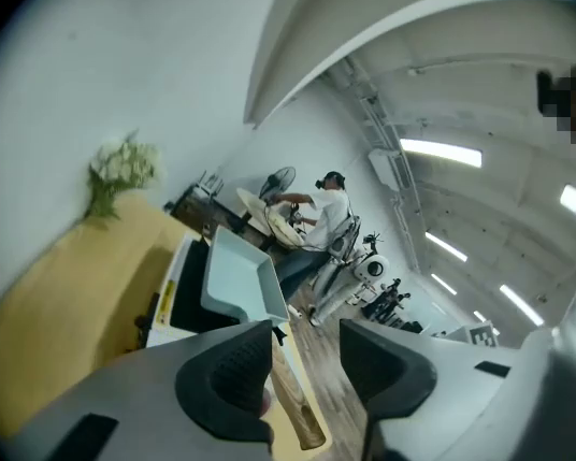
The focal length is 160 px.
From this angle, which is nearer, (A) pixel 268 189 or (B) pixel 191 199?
(B) pixel 191 199

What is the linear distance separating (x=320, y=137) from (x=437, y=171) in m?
2.31

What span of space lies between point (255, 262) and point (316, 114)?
312.2 cm

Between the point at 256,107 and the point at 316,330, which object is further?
the point at 316,330

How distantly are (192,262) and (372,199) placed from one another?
410.9 centimetres

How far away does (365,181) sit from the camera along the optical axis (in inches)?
133.05

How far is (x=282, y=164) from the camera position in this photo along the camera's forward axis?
2.83 meters

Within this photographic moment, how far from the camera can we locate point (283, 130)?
2578mm

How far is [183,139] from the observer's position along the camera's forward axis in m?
0.54

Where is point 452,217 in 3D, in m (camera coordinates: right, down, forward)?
(3.834, -0.381, 2.707)

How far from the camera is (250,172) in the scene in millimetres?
2752

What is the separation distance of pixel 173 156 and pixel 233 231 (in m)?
1.22

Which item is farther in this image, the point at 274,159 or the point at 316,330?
the point at 274,159

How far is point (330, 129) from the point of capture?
273.3cm

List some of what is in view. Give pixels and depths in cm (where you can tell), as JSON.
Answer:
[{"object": "pan", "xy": [235, 277], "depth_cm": 31.3}, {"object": "handle", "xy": [298, 413]}]

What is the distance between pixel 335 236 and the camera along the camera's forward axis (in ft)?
4.14

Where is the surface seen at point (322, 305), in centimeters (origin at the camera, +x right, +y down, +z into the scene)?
(46.1, 101.7, 201.1)

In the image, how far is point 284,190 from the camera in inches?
113.33
